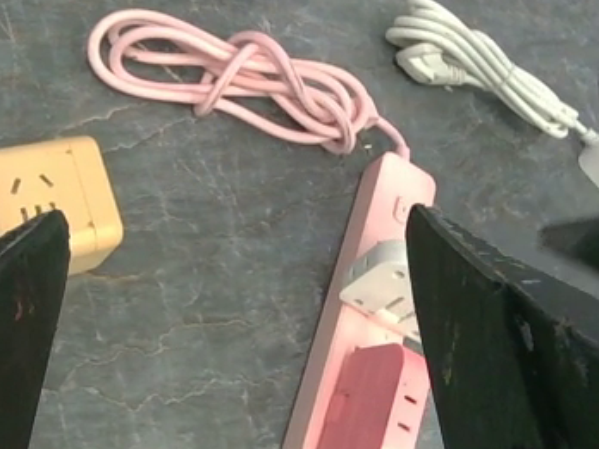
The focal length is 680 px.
Prompt: For an observer opposite the camera and looking at it, does the pink plug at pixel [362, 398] appear to the right of the tan cube adapter? Answer in JSON.
Response: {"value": "no"}

Prompt: If the pink plug tows the tan cube adapter behind it, which way is the pair heading in the image, right or left? Answer in JSON.
Response: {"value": "right"}

Prompt: If the robot collected items in top-down order as shown in the photo, which of the tan cube adapter or the pink plug would be collected earlier? Answer in JSON.
Response: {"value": "the tan cube adapter"}

